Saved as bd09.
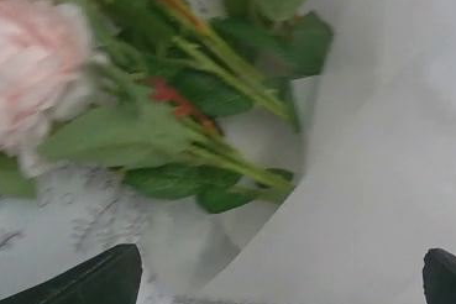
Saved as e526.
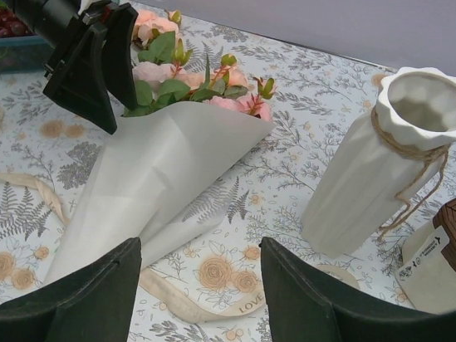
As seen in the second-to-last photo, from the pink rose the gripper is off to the right.
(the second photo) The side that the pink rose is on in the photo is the left.
